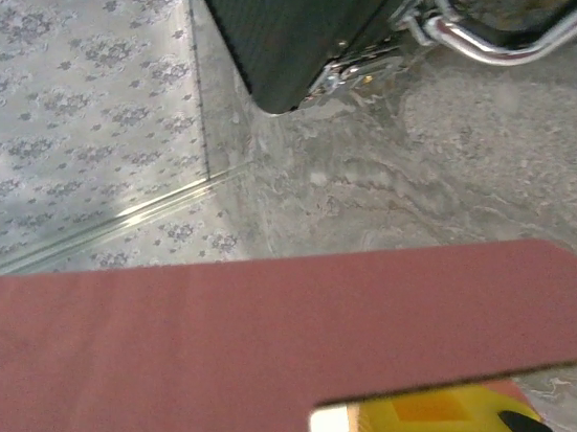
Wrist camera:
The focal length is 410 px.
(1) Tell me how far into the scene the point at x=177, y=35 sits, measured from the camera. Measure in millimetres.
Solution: 491
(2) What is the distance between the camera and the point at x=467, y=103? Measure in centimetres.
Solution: 17.0
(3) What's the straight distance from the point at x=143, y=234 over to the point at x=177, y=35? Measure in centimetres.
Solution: 41.7
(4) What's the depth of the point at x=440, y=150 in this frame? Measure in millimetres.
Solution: 198
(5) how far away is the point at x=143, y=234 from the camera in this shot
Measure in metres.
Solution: 0.791
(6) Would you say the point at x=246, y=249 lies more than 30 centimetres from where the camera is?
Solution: yes
